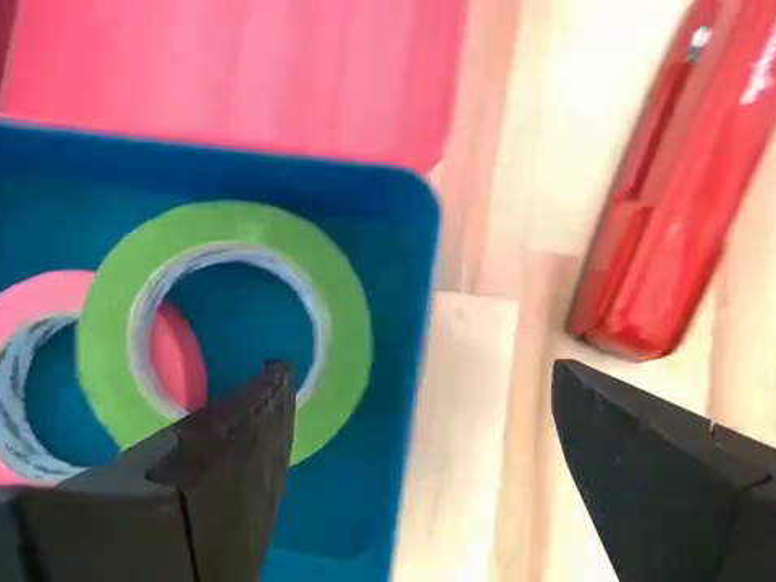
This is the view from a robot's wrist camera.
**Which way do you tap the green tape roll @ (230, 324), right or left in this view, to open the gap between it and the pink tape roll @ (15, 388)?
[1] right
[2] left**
[1] right

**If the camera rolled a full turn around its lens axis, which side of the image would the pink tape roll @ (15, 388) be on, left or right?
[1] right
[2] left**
[2] left

